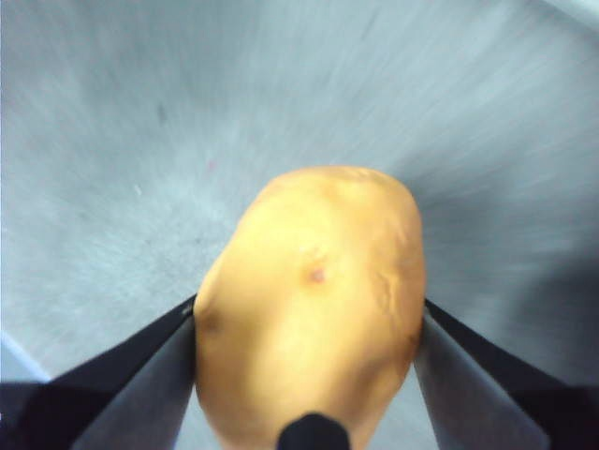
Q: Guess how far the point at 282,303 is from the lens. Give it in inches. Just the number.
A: 3.7
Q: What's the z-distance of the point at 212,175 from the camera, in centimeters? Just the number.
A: 22.4
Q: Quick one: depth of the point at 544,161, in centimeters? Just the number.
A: 19.6
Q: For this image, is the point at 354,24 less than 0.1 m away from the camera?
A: no
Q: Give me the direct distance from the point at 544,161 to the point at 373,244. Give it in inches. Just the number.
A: 5.4
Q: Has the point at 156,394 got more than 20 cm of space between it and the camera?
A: no
